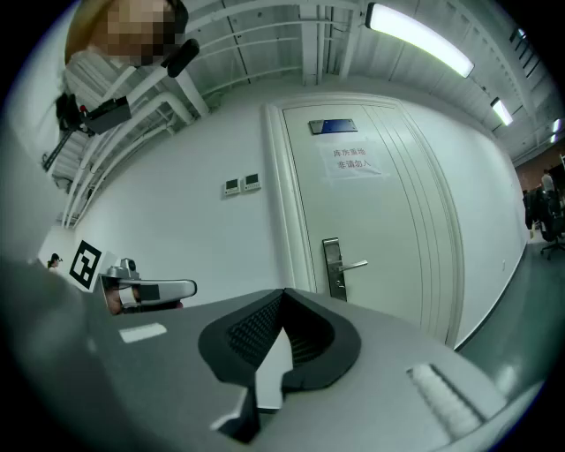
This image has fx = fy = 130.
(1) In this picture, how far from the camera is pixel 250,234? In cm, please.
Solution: approximately 62 cm
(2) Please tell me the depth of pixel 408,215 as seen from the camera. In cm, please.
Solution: approximately 54 cm
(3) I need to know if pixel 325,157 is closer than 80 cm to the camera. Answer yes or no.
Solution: yes
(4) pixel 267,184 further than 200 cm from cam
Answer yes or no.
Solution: no
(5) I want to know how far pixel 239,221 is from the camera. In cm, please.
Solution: approximately 64 cm
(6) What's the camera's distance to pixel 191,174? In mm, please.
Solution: approximately 731 mm
